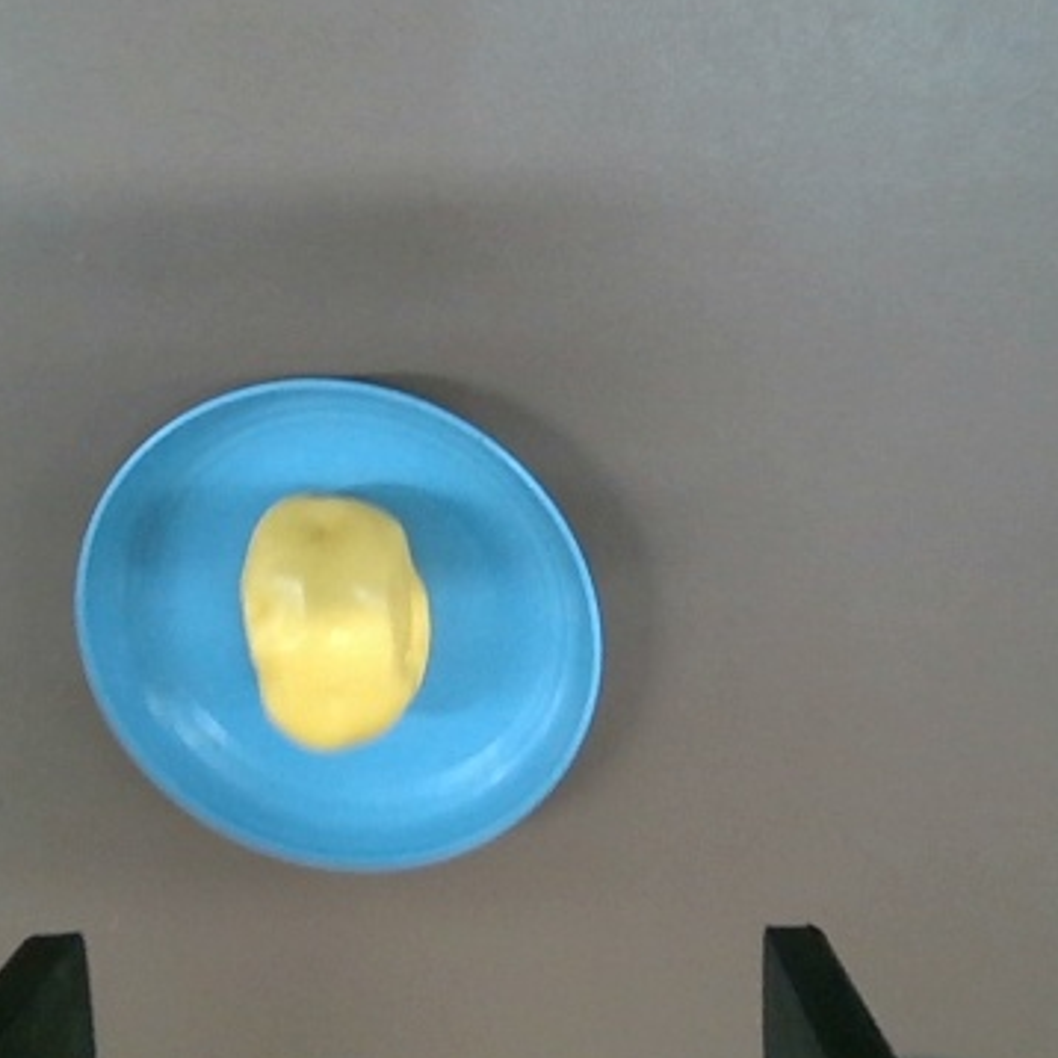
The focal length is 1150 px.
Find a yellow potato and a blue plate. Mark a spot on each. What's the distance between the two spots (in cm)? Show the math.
Yellow potato: pixel (335, 625), depth ≈ 39.3 cm
Blue plate: pixel (512, 681), depth ≈ 43.8 cm
Offset across the image ≈ 6.6 cm
Depth offset = 43.8 - 39.3 = 4.5 cm
Distance = √(offset across the image² + depth offset²) = √(6.6² + 4.5²) = 8.0 cm
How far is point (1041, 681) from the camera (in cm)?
42.2
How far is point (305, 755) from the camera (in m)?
0.460
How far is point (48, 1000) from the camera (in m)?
0.136
